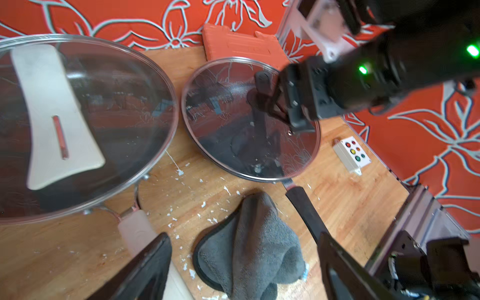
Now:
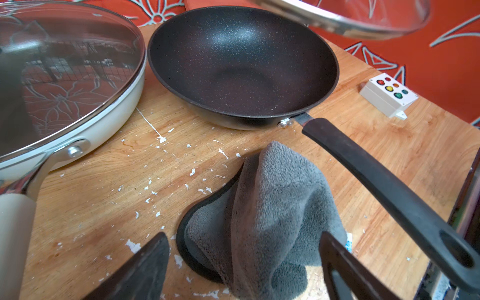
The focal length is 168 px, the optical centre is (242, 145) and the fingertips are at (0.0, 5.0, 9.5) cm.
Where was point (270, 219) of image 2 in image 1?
[265, 262]
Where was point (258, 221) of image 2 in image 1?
[257, 262]
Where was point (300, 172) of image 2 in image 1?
[285, 236]
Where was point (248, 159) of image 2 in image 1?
[246, 200]
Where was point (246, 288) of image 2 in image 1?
[243, 299]
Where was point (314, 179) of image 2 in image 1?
[292, 241]
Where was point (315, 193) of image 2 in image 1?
[291, 247]
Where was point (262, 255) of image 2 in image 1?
[257, 283]
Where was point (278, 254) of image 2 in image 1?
[266, 282]
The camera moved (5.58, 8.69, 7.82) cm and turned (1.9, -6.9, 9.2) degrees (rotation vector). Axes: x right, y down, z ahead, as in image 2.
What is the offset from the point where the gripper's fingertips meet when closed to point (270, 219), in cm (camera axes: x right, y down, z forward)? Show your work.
In image 1: (265, 262)
Lens distortion: small, but non-square pixels can throw off triangulation
Depth ≈ 12.6 cm
Right of the camera ≈ 2.1 cm
Down from the camera ≈ 5.2 cm
From the fingertips = (right, down, depth) - fingertips = (2.1, 5.2, 12.6) - (0.0, 5.0, 9.5) = (2.1, 0.2, 3.1) cm
Between the fingers? no
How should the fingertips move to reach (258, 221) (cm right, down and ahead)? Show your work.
In image 1: (257, 262)
Lens distortion: small, but non-square pixels can throw off triangulation
Depth ≈ 12.8 cm
Right of the camera ≈ 1.2 cm
Down from the camera ≈ 5.5 cm
From the fingertips = (right, down, depth) - fingertips = (1.2, 5.5, 12.8) - (0.0, 5.0, 9.5) = (1.2, 0.5, 3.3) cm
Between the fingers? no
